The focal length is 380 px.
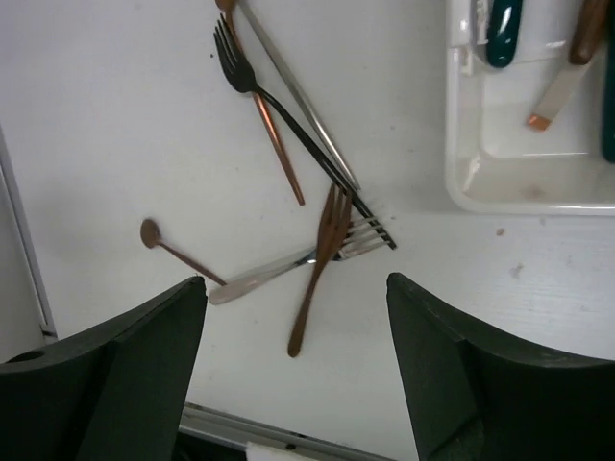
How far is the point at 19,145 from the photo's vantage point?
17.08 inches

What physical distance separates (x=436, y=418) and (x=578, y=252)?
19.7cm

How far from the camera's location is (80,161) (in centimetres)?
39.7

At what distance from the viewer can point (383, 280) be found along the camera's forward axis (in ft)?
0.95

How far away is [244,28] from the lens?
283 millimetres

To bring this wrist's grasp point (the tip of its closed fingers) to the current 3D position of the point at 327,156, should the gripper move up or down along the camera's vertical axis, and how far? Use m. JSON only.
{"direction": "up", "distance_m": 0.076}

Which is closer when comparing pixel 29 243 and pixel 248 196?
pixel 248 196

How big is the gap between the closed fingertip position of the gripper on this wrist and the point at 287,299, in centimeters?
18.6

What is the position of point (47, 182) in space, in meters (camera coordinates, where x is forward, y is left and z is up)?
(0.430, 0.300, 0.058)

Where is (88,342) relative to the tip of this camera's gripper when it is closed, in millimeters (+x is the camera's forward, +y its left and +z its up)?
(-66, 43, -5)

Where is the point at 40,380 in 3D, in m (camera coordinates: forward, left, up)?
(0.058, 0.042, -0.023)

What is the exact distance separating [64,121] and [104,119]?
2.36 inches

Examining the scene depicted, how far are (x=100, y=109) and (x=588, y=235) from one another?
415 mm

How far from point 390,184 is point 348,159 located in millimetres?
36

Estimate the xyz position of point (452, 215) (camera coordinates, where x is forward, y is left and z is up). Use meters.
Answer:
(0.256, -0.096, 0.012)

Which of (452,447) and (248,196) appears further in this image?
(248,196)

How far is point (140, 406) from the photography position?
91 mm

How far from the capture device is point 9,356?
558 millimetres

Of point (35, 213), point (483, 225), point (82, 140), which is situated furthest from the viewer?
point (35, 213)

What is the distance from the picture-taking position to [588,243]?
0.747 ft

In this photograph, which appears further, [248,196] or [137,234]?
[137,234]

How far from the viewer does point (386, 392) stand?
31.4cm

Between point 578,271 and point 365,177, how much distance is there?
0.15 metres

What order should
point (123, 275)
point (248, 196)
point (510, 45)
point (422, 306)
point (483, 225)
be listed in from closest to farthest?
point (422, 306) < point (510, 45) < point (483, 225) < point (248, 196) < point (123, 275)

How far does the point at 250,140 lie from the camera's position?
305 millimetres

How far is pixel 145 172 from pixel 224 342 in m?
0.18

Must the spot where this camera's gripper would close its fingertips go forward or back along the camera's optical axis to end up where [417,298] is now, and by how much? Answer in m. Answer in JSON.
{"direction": "back", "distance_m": 0.038}
